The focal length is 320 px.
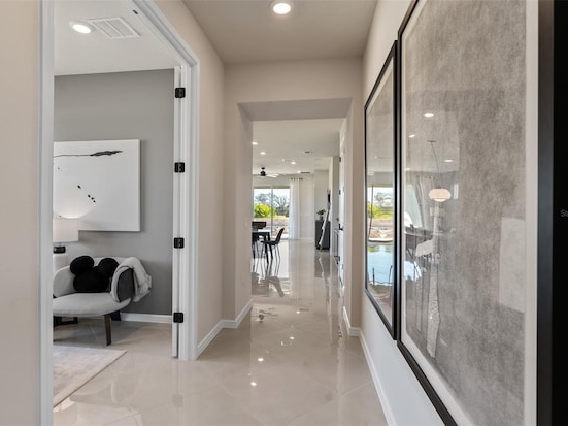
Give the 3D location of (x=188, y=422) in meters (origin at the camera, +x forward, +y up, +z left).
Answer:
(1.90, -1.25, 0.58)

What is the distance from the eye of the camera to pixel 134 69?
3569 mm

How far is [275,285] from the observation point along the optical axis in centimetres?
559

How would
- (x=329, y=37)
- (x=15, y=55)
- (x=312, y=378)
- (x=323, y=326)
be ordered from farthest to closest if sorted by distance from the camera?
(x=323, y=326) > (x=329, y=37) > (x=312, y=378) > (x=15, y=55)

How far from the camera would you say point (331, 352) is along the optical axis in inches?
115

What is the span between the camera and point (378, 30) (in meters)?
2.37

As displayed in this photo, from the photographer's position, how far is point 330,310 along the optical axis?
4.18 metres

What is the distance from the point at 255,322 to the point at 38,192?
2944mm

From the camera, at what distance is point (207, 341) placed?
302 centimetres

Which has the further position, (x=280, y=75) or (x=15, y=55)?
(x=280, y=75)

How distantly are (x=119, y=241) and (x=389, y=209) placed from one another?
312 cm

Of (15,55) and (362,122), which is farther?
(362,122)

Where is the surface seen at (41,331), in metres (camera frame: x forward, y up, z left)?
(1.11, -0.43, 0.87)

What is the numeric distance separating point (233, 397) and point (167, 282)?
1.85 meters

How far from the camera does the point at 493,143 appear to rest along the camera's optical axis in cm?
80

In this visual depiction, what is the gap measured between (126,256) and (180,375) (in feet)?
5.90

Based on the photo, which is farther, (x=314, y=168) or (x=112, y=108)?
(x=314, y=168)

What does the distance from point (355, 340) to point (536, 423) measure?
8.90ft

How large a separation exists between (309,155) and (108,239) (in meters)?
6.39

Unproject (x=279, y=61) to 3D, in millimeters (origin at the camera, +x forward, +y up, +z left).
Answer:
(3403, 1599, 50)

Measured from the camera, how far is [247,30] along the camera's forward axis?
2.82 metres

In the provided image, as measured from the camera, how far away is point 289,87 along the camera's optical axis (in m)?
3.41

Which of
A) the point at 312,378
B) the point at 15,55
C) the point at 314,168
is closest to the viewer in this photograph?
the point at 15,55
